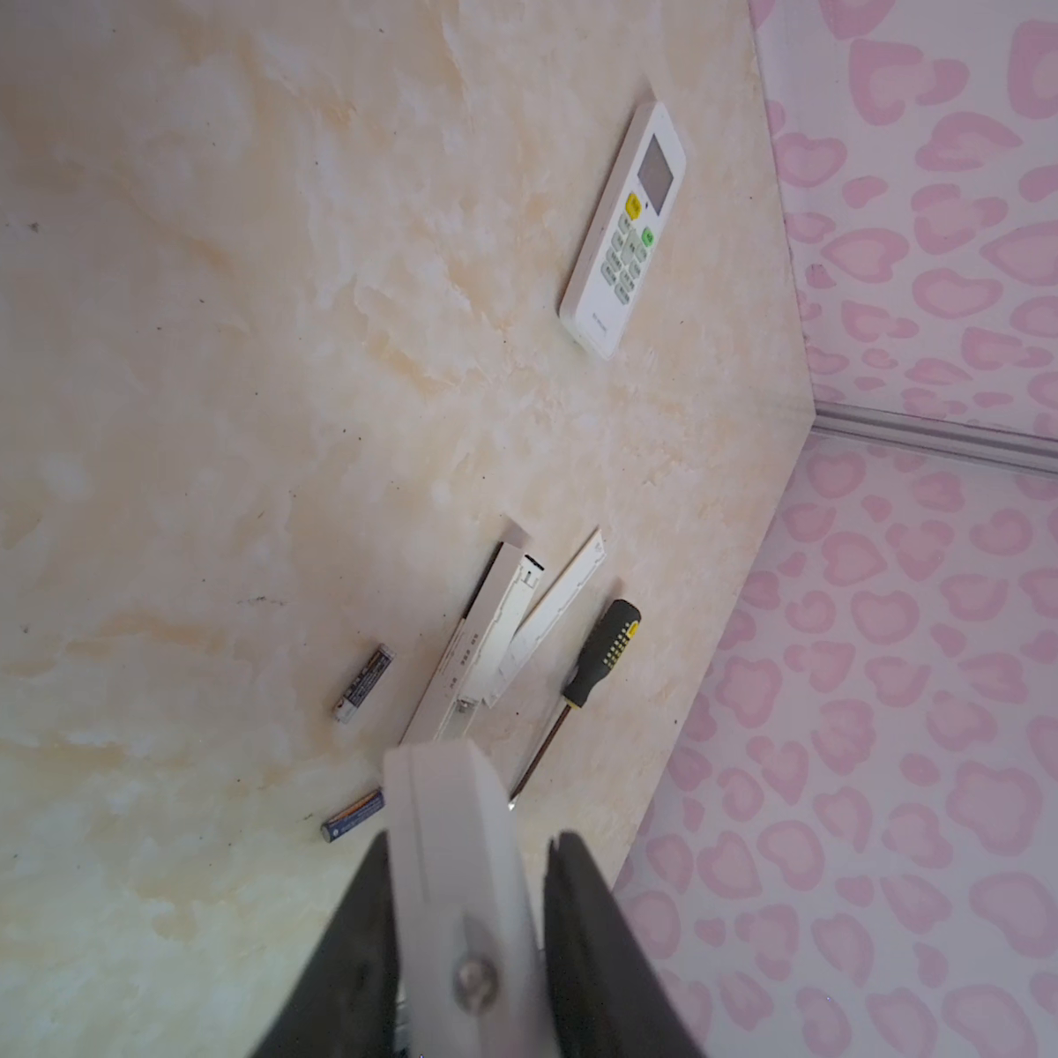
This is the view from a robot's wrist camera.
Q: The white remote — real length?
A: Around 137 mm long.
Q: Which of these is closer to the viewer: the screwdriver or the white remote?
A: It looks like the white remote is nearer.
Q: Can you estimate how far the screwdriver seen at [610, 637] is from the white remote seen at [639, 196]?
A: Looks like 300 mm.
